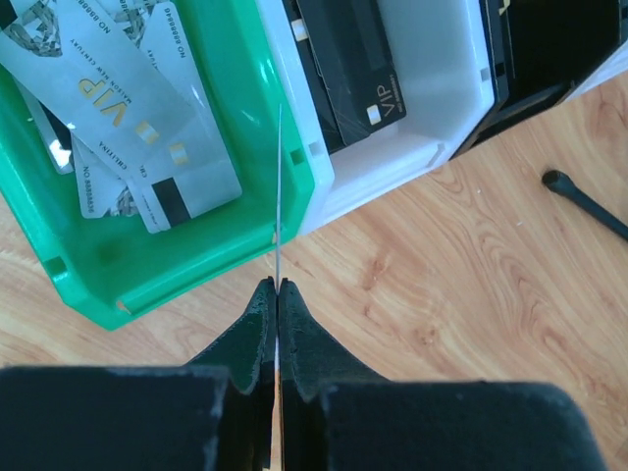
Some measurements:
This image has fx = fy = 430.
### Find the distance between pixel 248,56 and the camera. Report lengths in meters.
0.18 meters

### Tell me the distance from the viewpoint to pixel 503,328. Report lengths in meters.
0.42 meters

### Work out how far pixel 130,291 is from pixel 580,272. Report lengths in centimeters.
45 centimeters

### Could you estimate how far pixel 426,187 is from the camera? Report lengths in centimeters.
34 centimeters

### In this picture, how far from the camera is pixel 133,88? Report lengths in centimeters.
21 centimeters

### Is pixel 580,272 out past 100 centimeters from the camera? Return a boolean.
False

